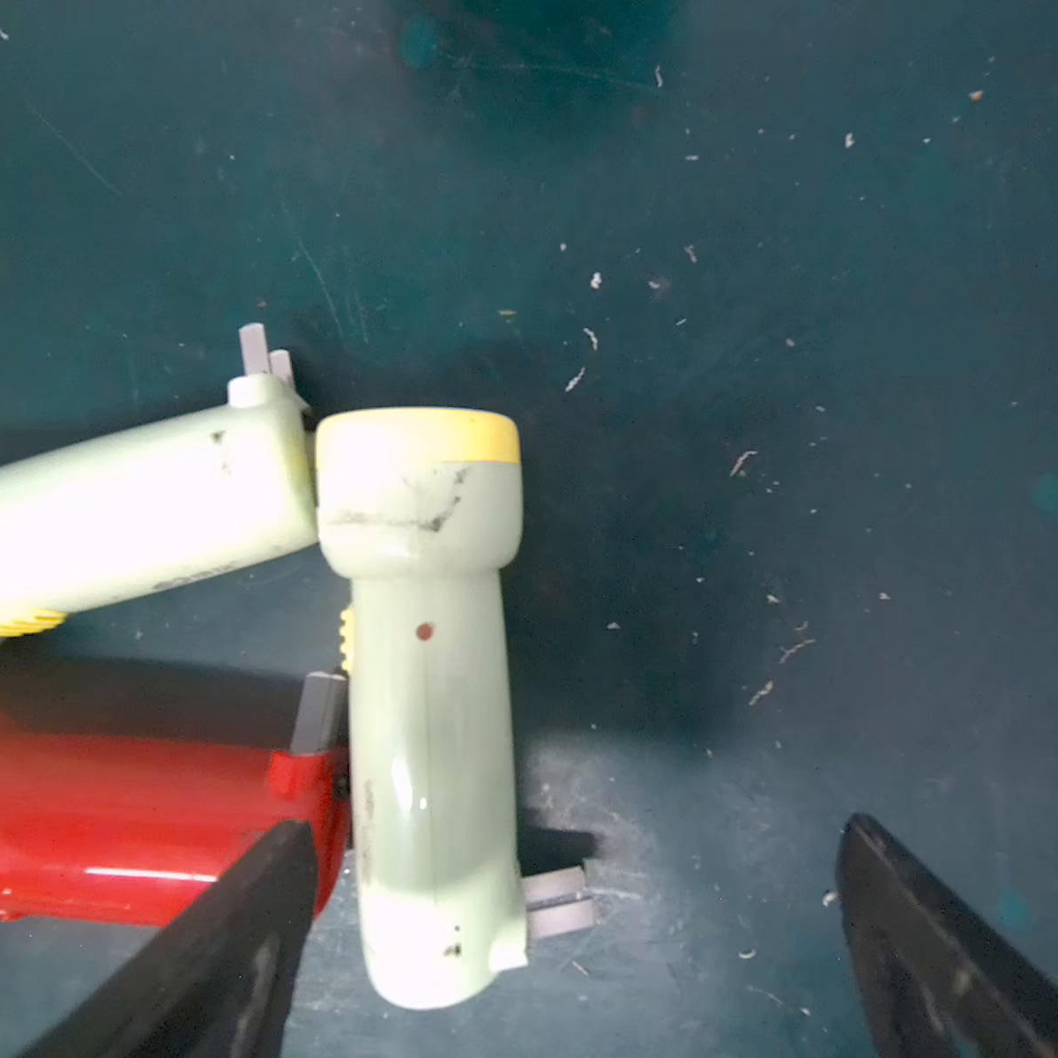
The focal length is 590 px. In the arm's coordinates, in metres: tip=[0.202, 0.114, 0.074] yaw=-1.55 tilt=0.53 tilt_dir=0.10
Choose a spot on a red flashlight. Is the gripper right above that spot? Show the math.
Red flashlight: at (21, 844)
Where the gripper would land: (580, 734)
Offset right in the picture ~ -0.121 m
Offset up in the picture ~ -0.014 m
Picture right, in the arm's axes = (cos(yaw), sin(yaw)) = (cos(-1.55), sin(-1.55)) = (0.021, -1.000)
Picture up, in the arm's axes = (-sin(yaw), cos(yaw)) = (1.000, 0.021)
Move = offset right * picture right + offset up * picture up = -0.121 * (0.021, -1.000) + (-0.014) * (1.000, 0.021) = (-0.017, 0.121) m
Goal = tip + move = (0.202, 0.114) + (-0.017, 0.121) = (0.185, 0.235) m
Length of the move = sqrt((-0.017)**2 + 0.121**2) = 0.122 m
Lined up (within 0.02 m)? 0.122 >= 0.02, so no
